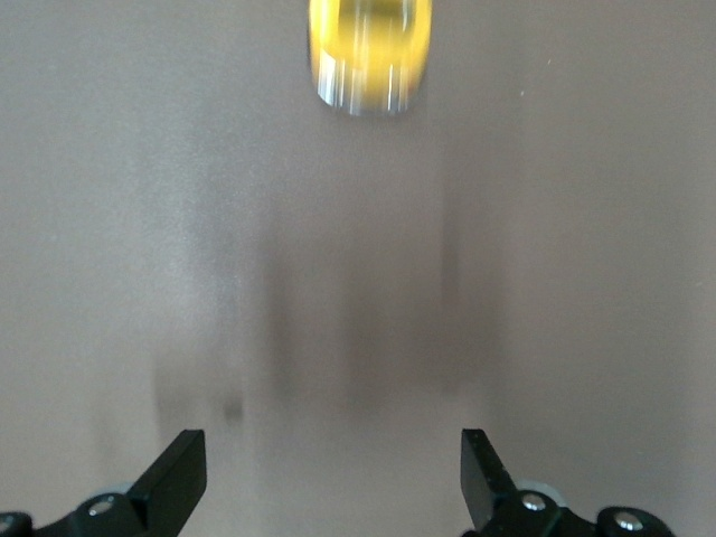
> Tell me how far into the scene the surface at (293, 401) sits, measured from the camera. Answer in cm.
Somewhere near 18.3 cm.
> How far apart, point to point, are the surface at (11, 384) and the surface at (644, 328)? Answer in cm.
27.5 cm or so.
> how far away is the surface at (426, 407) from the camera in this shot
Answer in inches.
7.6 in from the camera.
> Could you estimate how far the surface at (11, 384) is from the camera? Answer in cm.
It's roughly 16.5 cm from the lens.
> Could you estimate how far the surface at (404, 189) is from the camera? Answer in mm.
183 mm from the camera.
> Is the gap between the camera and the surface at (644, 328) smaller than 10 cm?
No.
